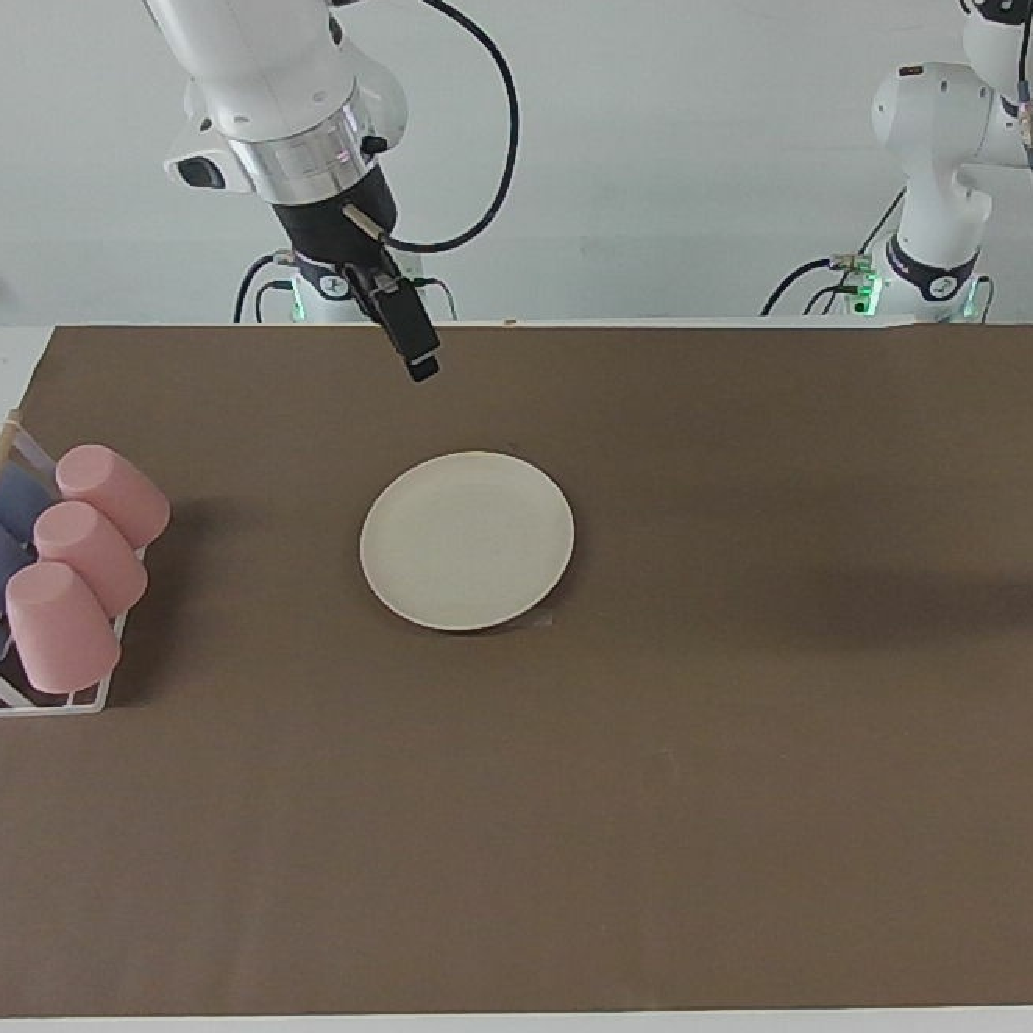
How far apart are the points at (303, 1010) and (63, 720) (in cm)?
37.6
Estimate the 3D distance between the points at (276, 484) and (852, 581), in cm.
65.2
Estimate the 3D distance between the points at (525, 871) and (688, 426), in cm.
54.2
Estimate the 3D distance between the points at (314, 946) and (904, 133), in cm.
106.5
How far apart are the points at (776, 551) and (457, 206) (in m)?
1.115
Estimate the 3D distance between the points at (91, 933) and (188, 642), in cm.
27.6
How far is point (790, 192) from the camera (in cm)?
184.2
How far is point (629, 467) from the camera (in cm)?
111.3
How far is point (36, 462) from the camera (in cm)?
94.2
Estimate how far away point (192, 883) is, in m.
0.837
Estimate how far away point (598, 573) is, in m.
1.029
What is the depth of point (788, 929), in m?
0.824
